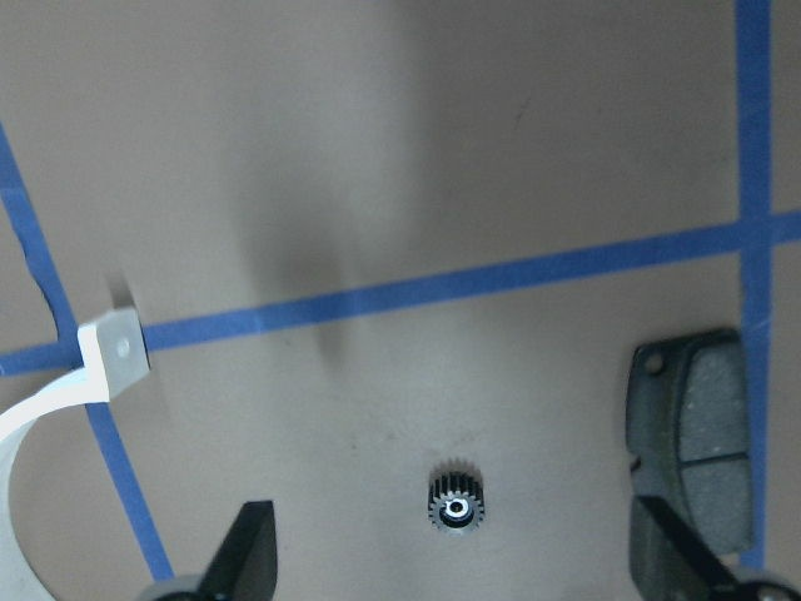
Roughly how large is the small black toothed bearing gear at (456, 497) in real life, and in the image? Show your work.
True size ≈ 2.3 cm
Edges: (456, 472), (456, 534)
Size in pixels = 534 - 472 = 62 px
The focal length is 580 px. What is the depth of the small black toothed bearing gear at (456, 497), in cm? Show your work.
Distance = focal length · true size / size in pixels = 580 · 2.3 / 62 = 21.5 cm
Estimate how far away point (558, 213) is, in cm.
19.1
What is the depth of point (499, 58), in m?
0.18
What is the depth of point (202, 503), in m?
0.23
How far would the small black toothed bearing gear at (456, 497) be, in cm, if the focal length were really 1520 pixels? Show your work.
Distance = focal length · true size / size in pixels = 1520 · 2.3 / 62 = 56.4 cm
